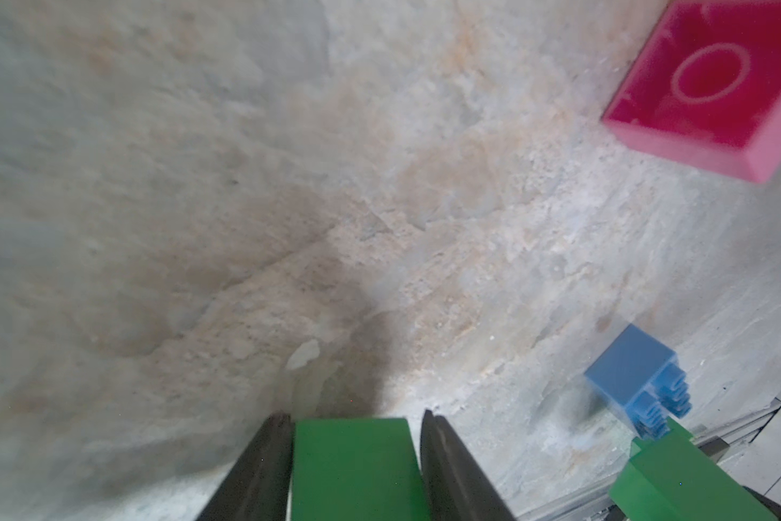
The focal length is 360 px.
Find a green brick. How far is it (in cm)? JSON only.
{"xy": [356, 466], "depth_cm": 8.2}
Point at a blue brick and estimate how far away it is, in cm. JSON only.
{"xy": [637, 377], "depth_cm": 14.8}
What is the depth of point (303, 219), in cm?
7.0
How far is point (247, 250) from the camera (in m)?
0.068
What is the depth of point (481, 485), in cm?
6.6
